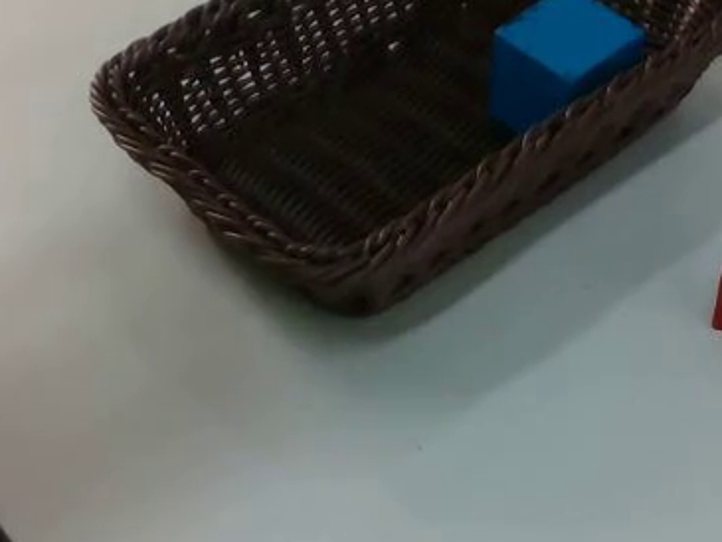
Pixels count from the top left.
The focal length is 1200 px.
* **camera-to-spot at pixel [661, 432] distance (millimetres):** 484
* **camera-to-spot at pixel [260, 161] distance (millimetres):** 608
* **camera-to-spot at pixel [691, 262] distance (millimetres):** 552
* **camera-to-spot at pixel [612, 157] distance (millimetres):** 604
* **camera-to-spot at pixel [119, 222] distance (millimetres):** 598
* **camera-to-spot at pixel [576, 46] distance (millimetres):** 563
